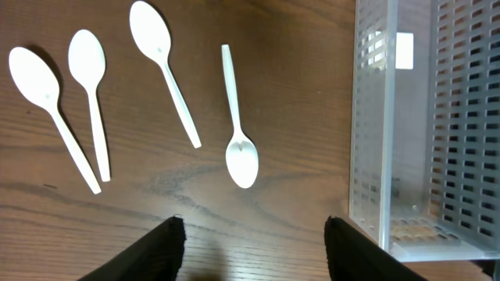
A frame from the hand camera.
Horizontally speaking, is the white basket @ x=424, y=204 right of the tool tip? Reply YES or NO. YES
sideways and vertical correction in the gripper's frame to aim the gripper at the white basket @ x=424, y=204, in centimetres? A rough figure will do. right: 22cm, then down: 14cm
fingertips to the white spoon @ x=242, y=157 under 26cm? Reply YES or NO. YES
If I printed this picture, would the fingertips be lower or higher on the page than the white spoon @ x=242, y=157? lower
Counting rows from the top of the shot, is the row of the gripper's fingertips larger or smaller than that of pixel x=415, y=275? smaller
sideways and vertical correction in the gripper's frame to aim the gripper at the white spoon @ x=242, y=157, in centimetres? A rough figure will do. left: 1cm, then down: 8cm
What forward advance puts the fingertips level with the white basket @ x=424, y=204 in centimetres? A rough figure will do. 19cm
